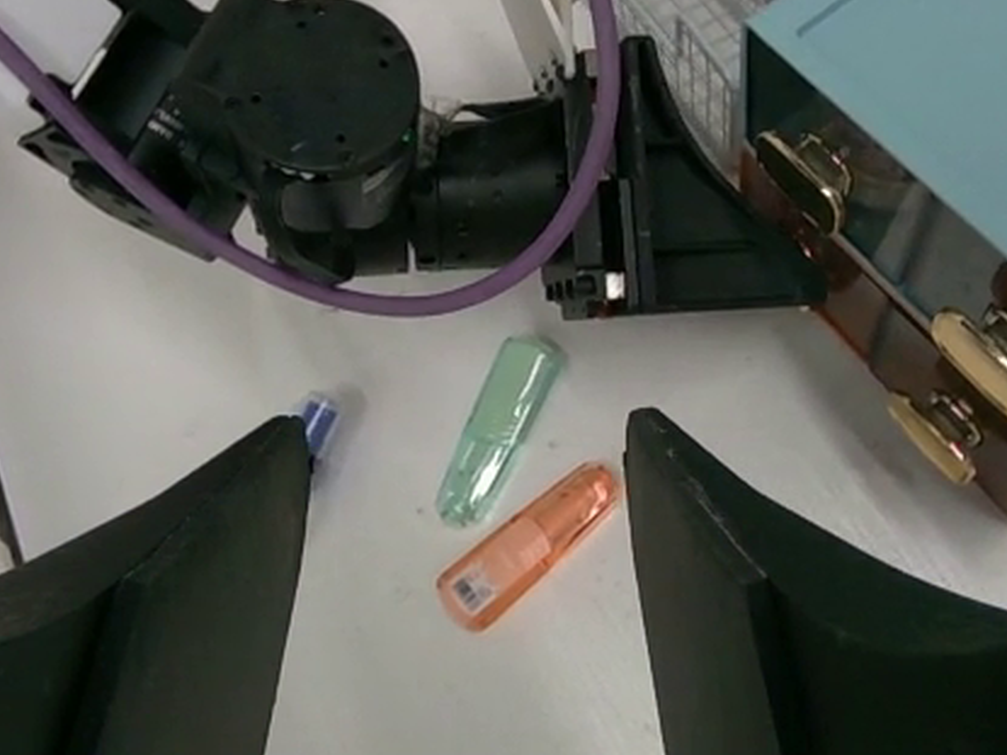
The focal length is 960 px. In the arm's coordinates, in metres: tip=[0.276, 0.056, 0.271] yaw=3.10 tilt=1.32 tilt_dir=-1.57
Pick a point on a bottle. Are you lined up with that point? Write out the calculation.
Bottle: pixel (508, 562)
Going straight down, the gripper lands at: (607, 636)
Gap right in the image ≈ -0.036 m
Gap up in the image ≈ 0.029 m
Image right, in the arm's axes = (cos(yaw), sin(yaw)) = (cos(3.10), sin(3.10)) = (-0.999, 0.042)
Image up, in the arm's axes = (-sin(yaw), cos(yaw)) = (-0.042, -0.999)
Move = gap right × image right + gap up × image up = -0.036 × (-0.999, 0.042) + 0.029 × (-0.042, -0.999) = (0.035, -0.030) m
New position = tip + move = (0.276, 0.056) + (0.035, -0.030) = (0.311, 0.026) m
Length of the move = √(0.035² + (-0.030)²) = 0.046 m
Lined up (within 0.02 m)? 0.046 ≥ 0.02, so no
